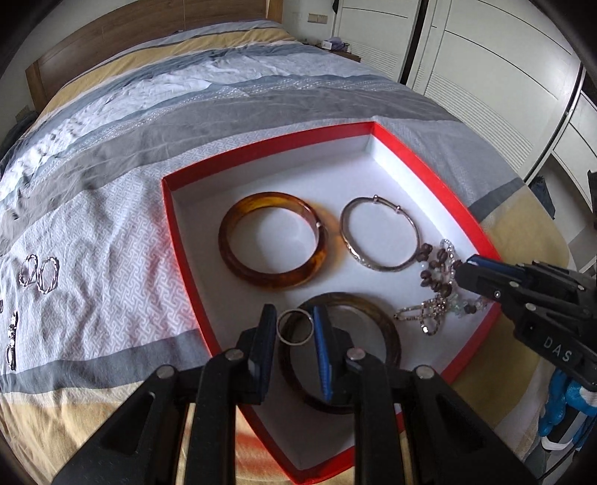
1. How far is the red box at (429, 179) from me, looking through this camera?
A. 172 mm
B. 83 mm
A
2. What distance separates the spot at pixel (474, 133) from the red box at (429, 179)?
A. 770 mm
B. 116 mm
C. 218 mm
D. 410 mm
D
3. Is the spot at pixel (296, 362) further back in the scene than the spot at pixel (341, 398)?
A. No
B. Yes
B
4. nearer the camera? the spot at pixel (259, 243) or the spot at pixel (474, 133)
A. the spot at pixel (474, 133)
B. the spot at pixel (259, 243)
B
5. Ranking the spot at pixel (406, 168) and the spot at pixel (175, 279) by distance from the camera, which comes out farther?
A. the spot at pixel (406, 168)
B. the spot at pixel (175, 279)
A
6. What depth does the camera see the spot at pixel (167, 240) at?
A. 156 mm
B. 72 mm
A
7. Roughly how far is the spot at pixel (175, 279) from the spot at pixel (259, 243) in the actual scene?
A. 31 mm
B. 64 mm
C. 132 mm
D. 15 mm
B
